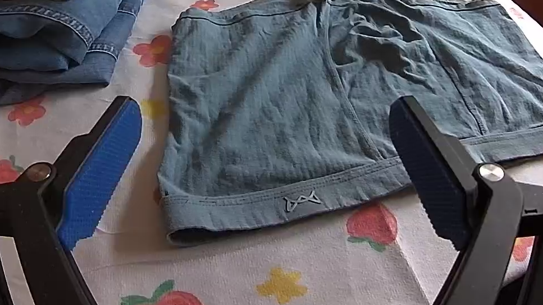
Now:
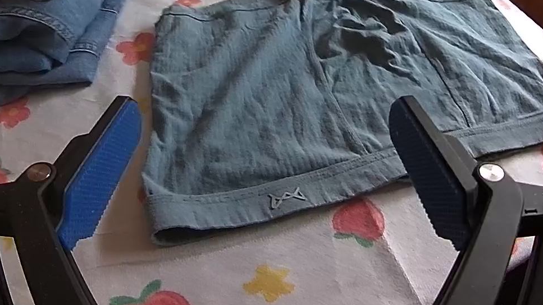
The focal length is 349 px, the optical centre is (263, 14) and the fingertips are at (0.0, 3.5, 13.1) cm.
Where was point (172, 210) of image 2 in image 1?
[188, 211]
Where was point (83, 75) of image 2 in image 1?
[100, 75]
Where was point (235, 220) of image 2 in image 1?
[250, 222]
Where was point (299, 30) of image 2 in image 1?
[316, 36]
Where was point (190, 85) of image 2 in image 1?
[208, 88]
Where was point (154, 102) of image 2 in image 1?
[171, 104]
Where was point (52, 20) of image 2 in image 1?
[70, 20]
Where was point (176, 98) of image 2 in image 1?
[193, 101]
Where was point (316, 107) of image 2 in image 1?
[333, 113]
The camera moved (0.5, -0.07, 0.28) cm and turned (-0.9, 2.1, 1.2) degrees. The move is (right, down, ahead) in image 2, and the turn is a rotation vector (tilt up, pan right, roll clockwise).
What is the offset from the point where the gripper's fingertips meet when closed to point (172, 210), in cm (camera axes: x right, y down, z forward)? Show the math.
Same point in image 1: (188, 211)
Lens distortion: too large to triangulate
Depth ≈ 17.4 cm
Right of the camera ≈ -5.3 cm
Down from the camera ≈ 11.4 cm
From the fingertips = (right, down, depth) − fingertips = (-5.3, 11.4, 17.4) − (0.0, 3.5, 13.1) = (-5.3, 7.9, 4.3) cm
Would the fingertips close on that exact spot? no
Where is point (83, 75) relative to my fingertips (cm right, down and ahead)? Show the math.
Same point in image 1: (100, 75)
Lens distortion: too large to triangulate
Depth ≈ 28.6 cm
Right of the camera ≈ -16.5 cm
Down from the camera ≈ 5.6 cm
From the fingertips = (right, down, depth) − fingertips = (-16.5, 5.6, 28.6) − (0.0, 3.5, 13.1) = (-16.5, 2.1, 15.5) cm
Would the fingertips close on that exact spot? no
